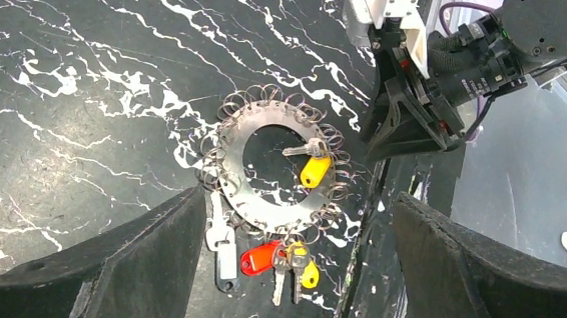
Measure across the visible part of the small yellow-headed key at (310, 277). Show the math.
True size ≈ 2.4 cm
Endpoints: (305, 288), (316, 266)
Size in pixels = √((316 − 305)² + (288 − 266)²) = 25 px
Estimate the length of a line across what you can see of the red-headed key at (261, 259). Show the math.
True size ≈ 2.3 cm
Endpoints: (257, 247), (266, 270)
Size in pixels = √((266 − 257)² + (270 − 247)²) = 25 px
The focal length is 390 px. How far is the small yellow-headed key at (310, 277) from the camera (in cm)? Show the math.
Distance = focal length × true size / size in pixels = 390 × 2.4 / 25 = 37.4 cm
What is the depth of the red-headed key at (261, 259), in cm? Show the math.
Distance = focal length × true size / size in pixels = 390 × 2.3 / 25 = 35.9 cm
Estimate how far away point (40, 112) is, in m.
0.30
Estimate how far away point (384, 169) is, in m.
0.49
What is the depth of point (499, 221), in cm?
59.1
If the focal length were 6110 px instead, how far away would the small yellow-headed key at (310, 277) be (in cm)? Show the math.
Distance = focal length × true size / size in pixels = 6110 × 2.4 / 25 = 586.6 cm
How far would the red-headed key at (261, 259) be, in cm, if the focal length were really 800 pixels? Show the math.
Distance = focal length × true size / size in pixels = 800 × 2.3 / 25 = 73.6 cm
